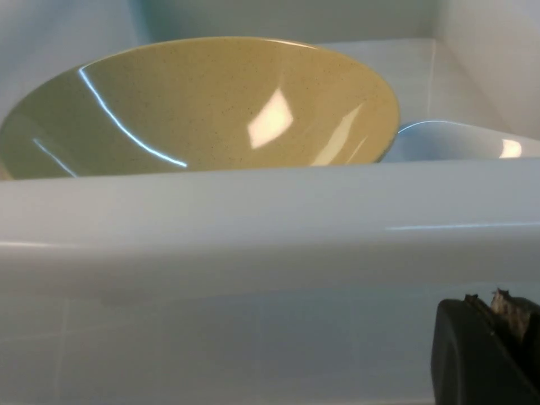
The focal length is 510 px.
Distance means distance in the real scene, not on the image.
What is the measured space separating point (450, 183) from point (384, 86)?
0.20 m

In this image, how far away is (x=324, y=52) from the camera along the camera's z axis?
37.2 cm

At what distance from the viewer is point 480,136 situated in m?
0.37

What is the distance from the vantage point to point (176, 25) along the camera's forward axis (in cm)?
59.1

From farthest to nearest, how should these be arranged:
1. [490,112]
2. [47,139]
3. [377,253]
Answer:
[490,112] > [47,139] > [377,253]

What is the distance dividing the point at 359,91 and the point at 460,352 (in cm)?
26.4

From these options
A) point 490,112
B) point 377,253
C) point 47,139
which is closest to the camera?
point 377,253

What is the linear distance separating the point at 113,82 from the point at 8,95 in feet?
0.27

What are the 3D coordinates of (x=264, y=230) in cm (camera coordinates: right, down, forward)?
(-0.1, 0.7, 12.7)

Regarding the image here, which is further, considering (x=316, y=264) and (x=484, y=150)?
(x=484, y=150)

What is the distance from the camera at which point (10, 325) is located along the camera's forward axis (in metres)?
0.19

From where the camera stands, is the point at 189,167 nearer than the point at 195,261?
No

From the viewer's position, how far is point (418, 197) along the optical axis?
13.0 centimetres

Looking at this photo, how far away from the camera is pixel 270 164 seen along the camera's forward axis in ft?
1.20

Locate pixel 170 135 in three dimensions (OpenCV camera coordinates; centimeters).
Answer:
(-7.3, -4.9, 37.6)

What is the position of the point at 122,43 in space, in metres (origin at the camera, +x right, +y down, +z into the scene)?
(-0.144, -0.155, 0.506)

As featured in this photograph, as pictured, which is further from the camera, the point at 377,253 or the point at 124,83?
the point at 124,83

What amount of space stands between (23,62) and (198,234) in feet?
0.83

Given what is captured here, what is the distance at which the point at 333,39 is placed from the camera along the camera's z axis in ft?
1.96

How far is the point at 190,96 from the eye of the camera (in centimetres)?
38.8

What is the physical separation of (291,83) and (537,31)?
19.7 centimetres

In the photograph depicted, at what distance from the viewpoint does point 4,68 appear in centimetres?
30.0

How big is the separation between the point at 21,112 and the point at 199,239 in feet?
0.73
